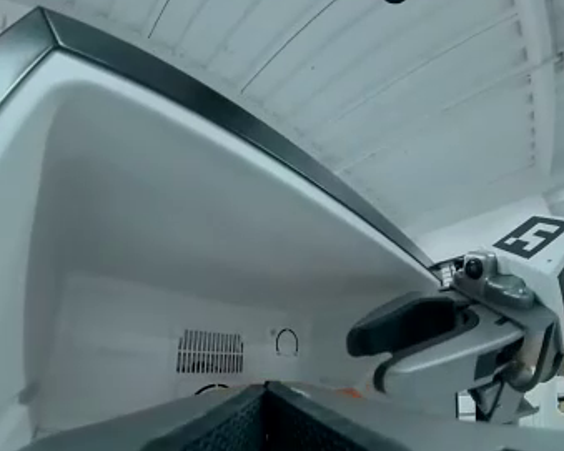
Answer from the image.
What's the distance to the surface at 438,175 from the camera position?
Close to 253.0 cm.
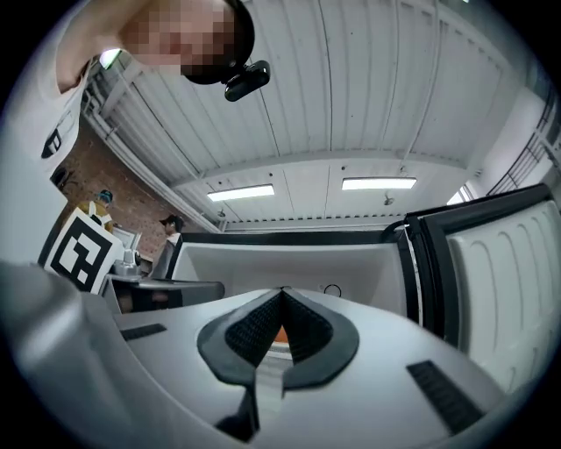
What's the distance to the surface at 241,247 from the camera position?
Close to 19.0 cm.
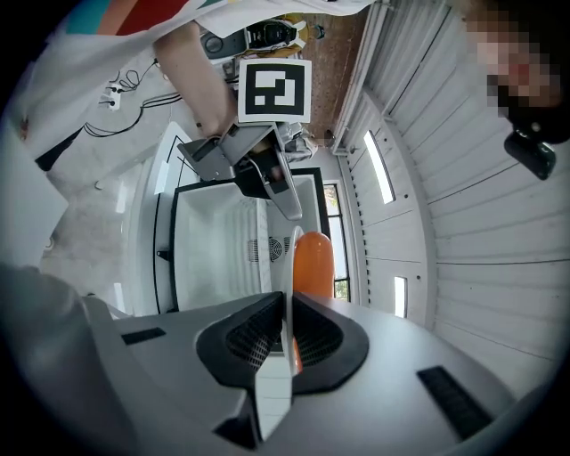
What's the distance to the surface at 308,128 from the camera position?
Close to 287.5 cm.
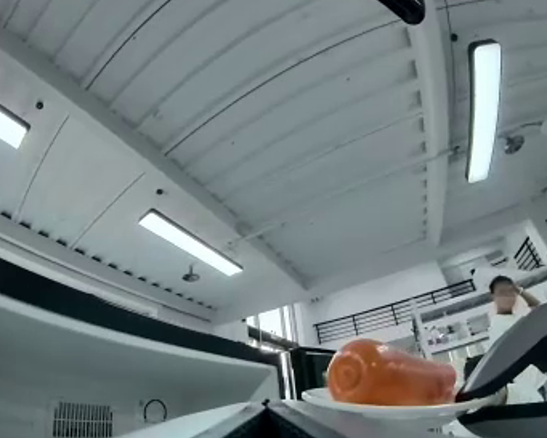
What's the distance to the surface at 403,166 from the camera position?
Close to 206.7 cm.
